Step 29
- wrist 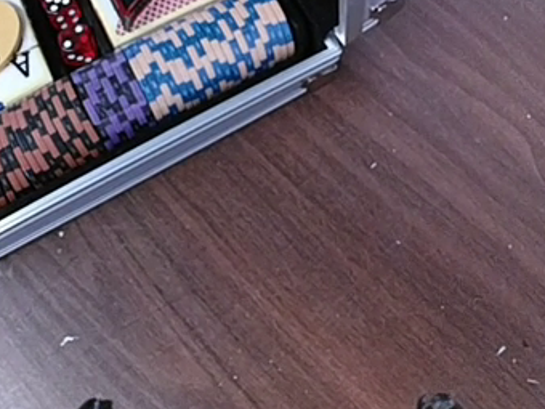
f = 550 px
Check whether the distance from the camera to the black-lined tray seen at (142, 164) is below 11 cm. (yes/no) no
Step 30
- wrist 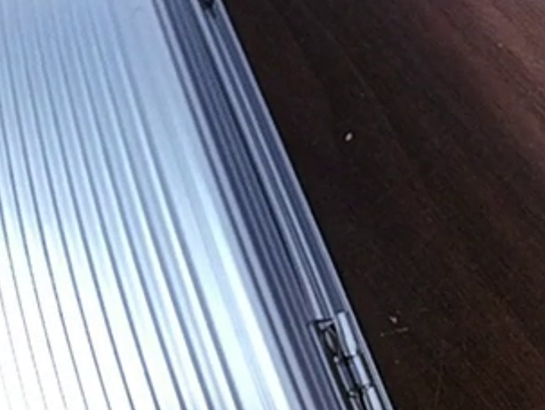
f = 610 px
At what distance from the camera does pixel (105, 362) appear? 10.4 cm
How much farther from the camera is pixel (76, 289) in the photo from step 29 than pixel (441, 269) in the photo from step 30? 8.6 cm
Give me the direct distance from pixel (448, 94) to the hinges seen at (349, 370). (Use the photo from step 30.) 8.1 cm
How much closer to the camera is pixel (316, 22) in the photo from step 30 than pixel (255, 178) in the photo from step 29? 7.7 cm
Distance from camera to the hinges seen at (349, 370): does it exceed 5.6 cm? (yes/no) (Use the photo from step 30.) yes
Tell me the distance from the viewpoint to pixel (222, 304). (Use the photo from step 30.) 9.8 cm
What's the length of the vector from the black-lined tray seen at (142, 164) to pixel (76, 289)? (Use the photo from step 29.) 6.6 cm
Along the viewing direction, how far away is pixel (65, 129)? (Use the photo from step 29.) 20.7 cm
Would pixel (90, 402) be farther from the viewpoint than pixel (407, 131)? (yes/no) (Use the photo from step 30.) no
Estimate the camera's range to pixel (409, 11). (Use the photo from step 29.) 27.2 cm
